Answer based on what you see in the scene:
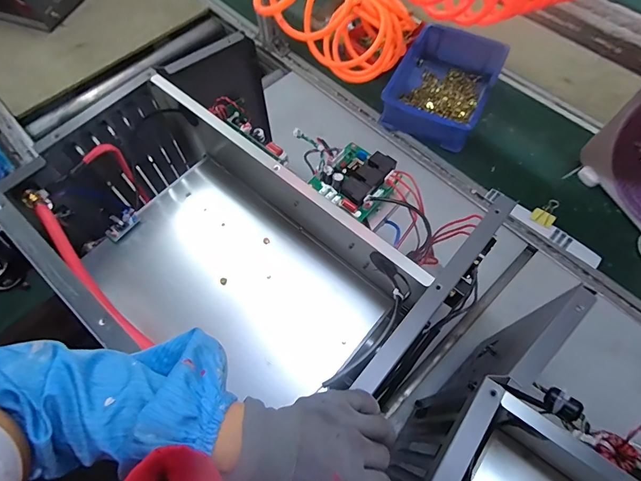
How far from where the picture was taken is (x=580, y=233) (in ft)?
2.611

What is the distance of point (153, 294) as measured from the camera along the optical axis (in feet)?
2.082

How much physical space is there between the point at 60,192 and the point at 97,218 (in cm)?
9.8

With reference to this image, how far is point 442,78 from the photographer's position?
972 millimetres

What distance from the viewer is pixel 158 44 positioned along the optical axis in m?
1.130

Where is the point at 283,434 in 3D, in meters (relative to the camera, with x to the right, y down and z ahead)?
(-0.030, 0.156, 0.305)

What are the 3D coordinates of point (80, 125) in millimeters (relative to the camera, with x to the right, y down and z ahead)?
(-336, -161, 527)

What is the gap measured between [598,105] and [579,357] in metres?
0.676

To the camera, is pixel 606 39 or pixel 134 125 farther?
pixel 134 125

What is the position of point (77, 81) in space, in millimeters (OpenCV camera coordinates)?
(-663, -432, 1029)

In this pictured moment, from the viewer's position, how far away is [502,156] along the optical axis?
879 mm

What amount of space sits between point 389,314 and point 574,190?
0.674 metres

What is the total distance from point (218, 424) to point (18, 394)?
14.6cm

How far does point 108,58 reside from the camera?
43.11 inches

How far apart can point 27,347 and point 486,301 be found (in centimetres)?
69.8

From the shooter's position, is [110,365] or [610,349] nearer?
[110,365]

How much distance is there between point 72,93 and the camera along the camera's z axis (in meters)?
1.021

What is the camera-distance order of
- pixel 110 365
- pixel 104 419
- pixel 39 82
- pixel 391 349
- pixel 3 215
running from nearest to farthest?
pixel 104 419, pixel 110 365, pixel 391 349, pixel 3 215, pixel 39 82

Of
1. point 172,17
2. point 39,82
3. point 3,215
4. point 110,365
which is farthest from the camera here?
point 172,17

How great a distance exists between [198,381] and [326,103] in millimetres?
807

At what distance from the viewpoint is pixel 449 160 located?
0.880 m

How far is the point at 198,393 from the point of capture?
30.9 cm
